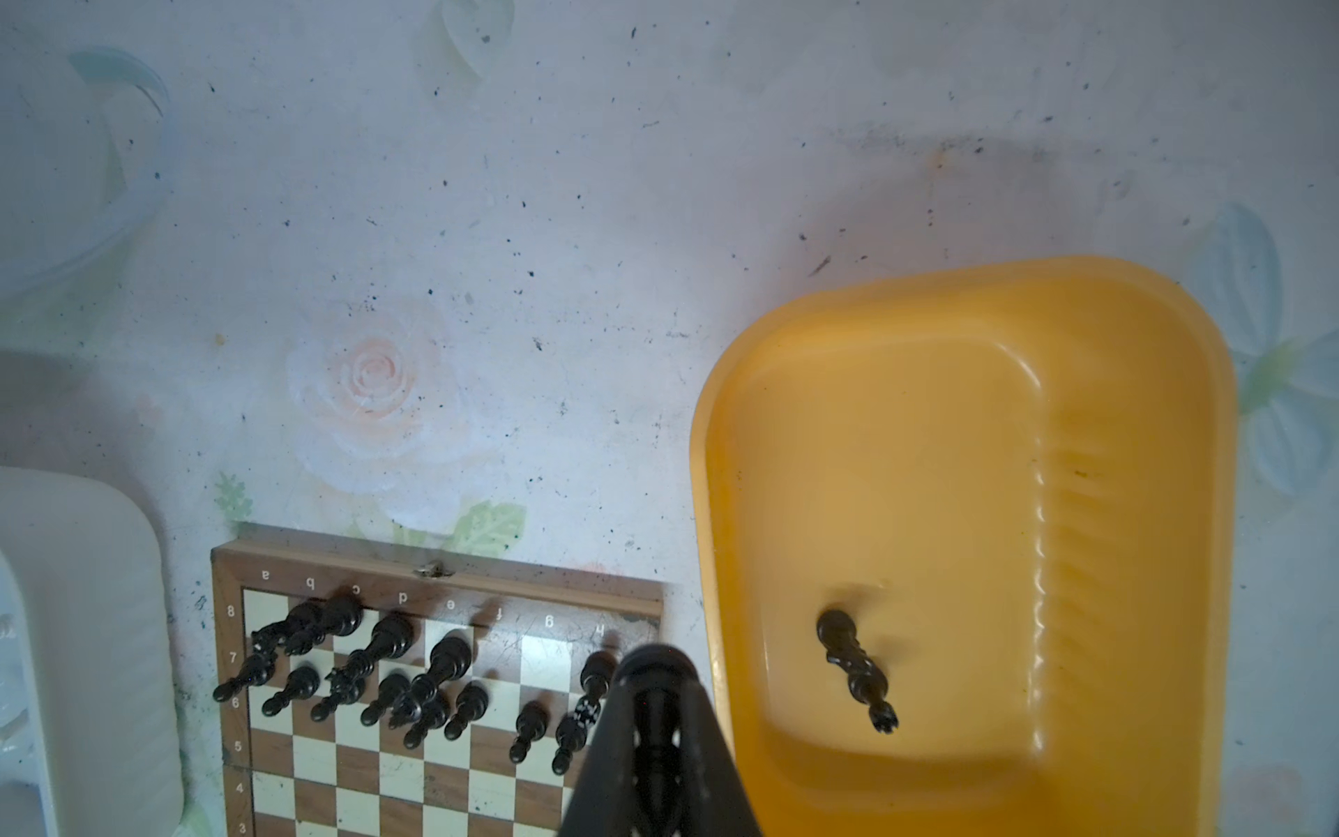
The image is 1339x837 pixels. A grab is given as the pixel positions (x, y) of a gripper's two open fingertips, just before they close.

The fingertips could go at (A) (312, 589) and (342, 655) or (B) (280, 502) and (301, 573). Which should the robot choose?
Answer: A

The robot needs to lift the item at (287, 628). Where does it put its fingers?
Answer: [[312, 586], [332, 657]]

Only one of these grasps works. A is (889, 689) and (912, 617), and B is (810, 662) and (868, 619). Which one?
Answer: B

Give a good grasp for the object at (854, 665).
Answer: [[829, 672], [851, 601]]

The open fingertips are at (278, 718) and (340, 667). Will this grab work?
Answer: No

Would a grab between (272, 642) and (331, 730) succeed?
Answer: Yes

